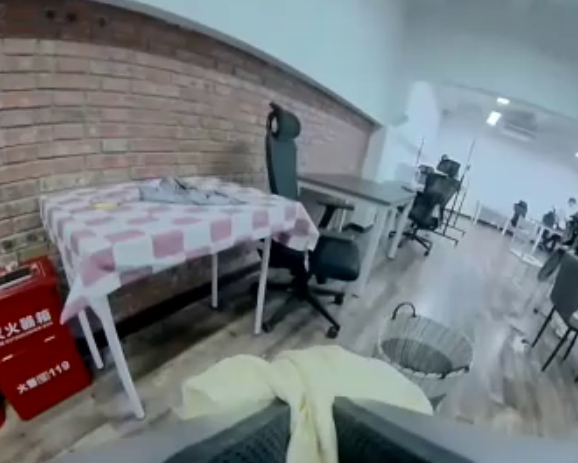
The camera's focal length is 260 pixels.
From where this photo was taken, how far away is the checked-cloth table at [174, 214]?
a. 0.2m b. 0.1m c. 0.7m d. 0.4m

c.

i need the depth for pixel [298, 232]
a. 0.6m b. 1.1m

b.

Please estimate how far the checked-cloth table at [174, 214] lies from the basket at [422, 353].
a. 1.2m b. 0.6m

a.

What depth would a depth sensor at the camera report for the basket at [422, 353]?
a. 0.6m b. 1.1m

b.

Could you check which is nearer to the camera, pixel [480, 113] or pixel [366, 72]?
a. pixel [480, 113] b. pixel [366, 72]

b.

